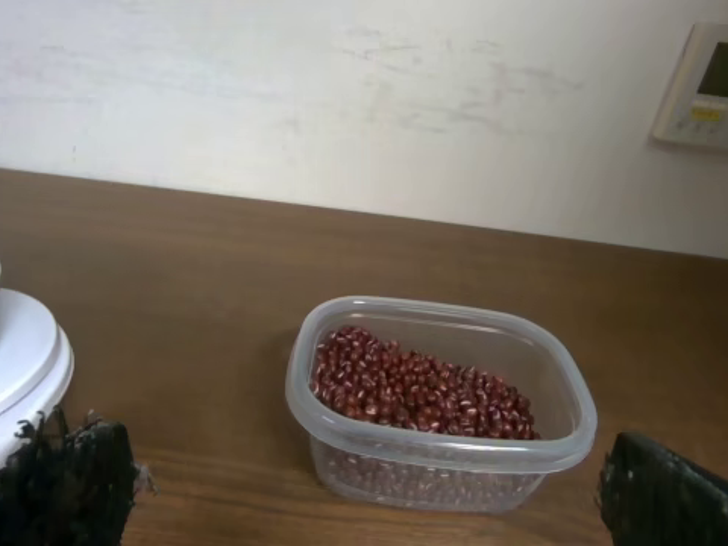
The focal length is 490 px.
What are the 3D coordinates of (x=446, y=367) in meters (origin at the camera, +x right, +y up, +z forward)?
(0.052, -0.059, 0.308)

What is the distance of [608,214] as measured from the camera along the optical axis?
0.614m

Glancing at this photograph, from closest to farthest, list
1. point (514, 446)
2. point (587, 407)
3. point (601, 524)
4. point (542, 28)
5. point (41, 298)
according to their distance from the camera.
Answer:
point (514, 446), point (587, 407), point (601, 524), point (41, 298), point (542, 28)

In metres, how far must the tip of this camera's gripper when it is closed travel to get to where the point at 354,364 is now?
0.190

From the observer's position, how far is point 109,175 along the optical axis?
625mm

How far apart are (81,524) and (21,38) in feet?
2.135

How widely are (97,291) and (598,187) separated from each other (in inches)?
21.84

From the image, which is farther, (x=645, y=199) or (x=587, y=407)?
(x=645, y=199)

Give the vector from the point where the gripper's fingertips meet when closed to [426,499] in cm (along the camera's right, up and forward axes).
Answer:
(3.1, -8.5, 16.3)

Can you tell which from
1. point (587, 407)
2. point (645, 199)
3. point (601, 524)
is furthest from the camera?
point (645, 199)

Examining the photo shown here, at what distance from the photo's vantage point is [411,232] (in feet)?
1.943

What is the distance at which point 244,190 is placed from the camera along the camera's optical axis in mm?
627

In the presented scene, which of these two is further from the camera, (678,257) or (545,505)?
(678,257)

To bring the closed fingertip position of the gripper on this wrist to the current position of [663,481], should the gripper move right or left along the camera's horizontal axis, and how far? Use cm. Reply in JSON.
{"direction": "right", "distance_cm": 4.5}

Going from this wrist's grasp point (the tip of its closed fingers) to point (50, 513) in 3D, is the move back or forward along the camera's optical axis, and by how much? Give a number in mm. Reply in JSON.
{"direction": "back", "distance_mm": 22}

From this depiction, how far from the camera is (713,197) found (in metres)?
0.593

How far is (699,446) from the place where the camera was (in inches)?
13.22

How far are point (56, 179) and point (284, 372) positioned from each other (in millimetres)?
449

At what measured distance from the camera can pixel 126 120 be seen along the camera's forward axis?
59.1 centimetres

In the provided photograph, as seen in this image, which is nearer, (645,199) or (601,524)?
(601,524)

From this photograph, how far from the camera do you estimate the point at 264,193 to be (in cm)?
62.8

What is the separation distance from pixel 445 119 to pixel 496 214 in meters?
0.139

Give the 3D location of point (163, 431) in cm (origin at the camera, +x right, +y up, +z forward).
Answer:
(-12.1, -9.5, 29.8)

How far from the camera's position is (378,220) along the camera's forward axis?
1.997 feet

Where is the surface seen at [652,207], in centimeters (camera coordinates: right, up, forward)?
(36.3, 8.3, 60.5)

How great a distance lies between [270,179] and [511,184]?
299mm

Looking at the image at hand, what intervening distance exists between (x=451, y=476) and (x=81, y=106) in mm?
590
